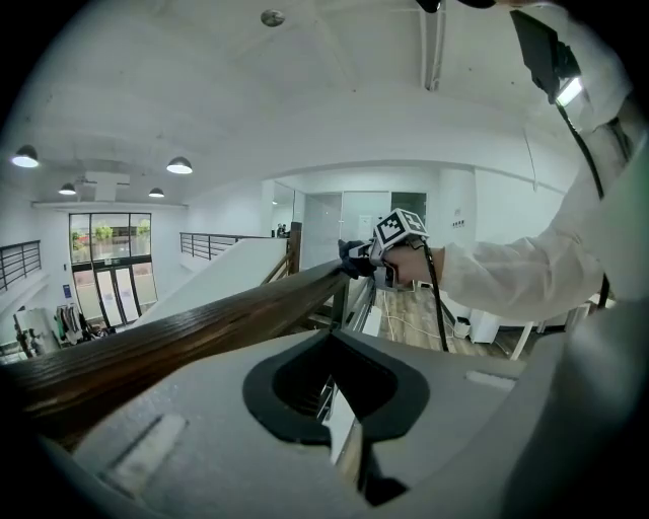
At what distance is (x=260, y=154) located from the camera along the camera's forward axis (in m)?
2.506

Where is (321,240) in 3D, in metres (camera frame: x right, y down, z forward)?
(-0.201, -0.468, 4.464)

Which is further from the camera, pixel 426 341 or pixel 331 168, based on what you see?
pixel 331 168

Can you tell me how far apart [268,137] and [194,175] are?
3.198 meters

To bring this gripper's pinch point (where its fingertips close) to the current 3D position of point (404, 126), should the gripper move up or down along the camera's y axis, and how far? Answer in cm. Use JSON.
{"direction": "up", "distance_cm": 178.7}

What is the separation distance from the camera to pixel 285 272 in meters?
2.436

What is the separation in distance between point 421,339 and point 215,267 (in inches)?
94.74

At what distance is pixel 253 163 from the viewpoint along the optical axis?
260.2cm

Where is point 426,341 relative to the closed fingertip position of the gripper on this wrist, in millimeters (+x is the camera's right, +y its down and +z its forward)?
(1094, 904, 1327)

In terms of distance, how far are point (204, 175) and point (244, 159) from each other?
187.9cm

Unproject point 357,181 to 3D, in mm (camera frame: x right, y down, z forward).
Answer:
(742, -1945, 3723)

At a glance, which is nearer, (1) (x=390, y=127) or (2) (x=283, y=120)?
(1) (x=390, y=127)

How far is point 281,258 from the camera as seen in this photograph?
2353 mm

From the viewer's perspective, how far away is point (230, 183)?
3124mm

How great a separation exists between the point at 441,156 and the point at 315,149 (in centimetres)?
174.8

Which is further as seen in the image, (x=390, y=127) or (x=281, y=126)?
(x=281, y=126)

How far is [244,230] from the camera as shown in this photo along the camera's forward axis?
10.928 ft

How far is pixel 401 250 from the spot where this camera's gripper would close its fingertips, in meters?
0.234

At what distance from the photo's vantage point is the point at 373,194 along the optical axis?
3.686 m

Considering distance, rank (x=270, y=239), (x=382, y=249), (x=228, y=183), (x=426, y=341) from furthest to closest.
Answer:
(x=228, y=183)
(x=270, y=239)
(x=426, y=341)
(x=382, y=249)

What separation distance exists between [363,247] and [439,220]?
11.826ft

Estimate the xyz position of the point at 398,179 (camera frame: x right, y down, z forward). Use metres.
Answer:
(1.689, -1.881, 3.343)

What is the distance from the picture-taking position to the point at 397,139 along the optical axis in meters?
1.613

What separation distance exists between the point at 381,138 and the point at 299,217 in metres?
3.180

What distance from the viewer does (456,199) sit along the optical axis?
2050 millimetres

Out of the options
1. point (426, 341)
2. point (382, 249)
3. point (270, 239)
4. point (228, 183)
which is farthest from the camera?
point (228, 183)

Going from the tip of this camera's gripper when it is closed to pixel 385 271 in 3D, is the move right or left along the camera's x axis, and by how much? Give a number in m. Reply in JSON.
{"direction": "right", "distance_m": 0.114}
